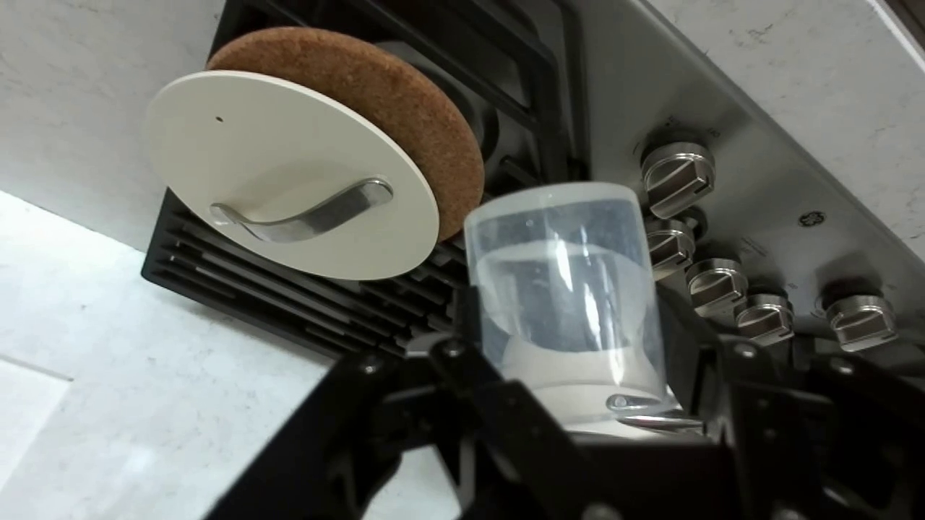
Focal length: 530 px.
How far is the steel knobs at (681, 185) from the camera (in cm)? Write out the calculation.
Real size: about 4.1 cm
Edges: (671, 143), (687, 208)
Size in the image = sqrt((687 - 671)^2 + (208 - 143)^2) = 67 px
Distance from the camera = focal length * real size / size in the image = 530 * 4.1 / 67 = 32.4 cm
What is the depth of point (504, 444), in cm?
8.6
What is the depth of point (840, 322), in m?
0.418
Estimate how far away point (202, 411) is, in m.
0.589
